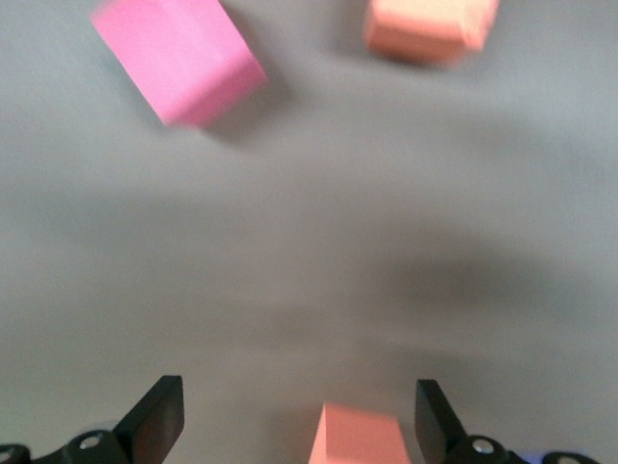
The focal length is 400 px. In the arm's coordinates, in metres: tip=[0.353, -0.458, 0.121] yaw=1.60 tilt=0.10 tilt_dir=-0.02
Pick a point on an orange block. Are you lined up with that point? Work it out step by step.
Orange block: at (358, 450)
Spot straight below the gripper: (311, 302)
Gap right in the picture ≈ 0.030 m
Gap up in the picture ≈ -0.092 m
Picture right, in the arm's axes = (cos(yaw), sin(yaw)) = (cos(1.60), sin(1.60)) = (-0.029, 1.000)
Picture up, in the arm's axes = (-sin(yaw), cos(yaw)) = (-1.000, -0.029)
Move = gap right × picture right + gap up × picture up = 0.030 × (-0.029, 1.000) + (-0.092) × (-1.000, -0.029) = (0.091, 0.033) m
New position = tip + move = (0.353, -0.458) + (0.091, 0.033) = (0.444, -0.425) m
Length of the move = √(0.091² + 0.033²) = 0.097 m
Lined up (within 0.02 m)? 0.097 ≥ 0.02, so no
